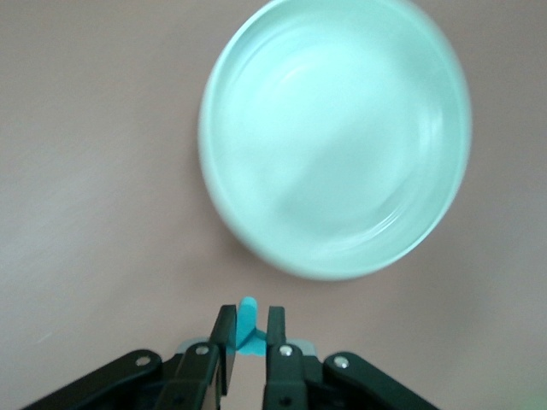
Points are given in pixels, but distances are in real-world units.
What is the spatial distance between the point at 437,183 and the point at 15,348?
327 mm

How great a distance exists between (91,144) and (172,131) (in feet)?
0.172

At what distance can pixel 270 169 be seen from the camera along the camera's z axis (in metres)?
0.239

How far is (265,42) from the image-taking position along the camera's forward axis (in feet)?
0.721

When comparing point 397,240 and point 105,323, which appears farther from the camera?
point 397,240

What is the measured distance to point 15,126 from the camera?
0.206 meters

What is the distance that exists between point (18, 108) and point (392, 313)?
0.315 meters

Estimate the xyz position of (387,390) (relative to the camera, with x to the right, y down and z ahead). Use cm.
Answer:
(3.3, 5.4, 9.6)

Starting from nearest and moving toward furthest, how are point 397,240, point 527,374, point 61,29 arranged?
point 61,29 → point 397,240 → point 527,374

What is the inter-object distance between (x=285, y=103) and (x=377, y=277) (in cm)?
16.0

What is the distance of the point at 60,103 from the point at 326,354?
10.62 inches

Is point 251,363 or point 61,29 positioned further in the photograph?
point 251,363

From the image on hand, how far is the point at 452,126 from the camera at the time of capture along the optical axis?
9.95 inches

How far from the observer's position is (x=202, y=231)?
0.240m

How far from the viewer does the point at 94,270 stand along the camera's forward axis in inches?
8.94

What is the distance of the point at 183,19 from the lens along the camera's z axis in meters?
0.220

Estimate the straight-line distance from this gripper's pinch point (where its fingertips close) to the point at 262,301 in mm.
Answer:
95

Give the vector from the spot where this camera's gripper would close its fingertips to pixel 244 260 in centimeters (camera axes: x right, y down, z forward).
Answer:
(-1.2, -1.9, 8.6)

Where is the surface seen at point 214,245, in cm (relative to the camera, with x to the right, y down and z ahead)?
(-4.5, 2.9, 24.3)

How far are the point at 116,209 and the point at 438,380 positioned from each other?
316 millimetres

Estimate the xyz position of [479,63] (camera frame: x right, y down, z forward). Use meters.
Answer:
(0.171, -0.119, 0.274)

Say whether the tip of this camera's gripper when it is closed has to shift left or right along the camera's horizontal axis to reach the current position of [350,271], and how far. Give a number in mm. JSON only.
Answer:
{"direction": "right", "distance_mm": 67}

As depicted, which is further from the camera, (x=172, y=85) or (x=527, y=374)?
(x=527, y=374)

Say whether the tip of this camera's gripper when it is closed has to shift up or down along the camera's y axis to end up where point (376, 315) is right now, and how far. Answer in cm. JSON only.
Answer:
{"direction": "down", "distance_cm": 3.4}

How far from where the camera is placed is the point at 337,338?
0.276 meters

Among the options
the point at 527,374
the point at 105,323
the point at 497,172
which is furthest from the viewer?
the point at 527,374

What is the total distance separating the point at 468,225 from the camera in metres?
0.292
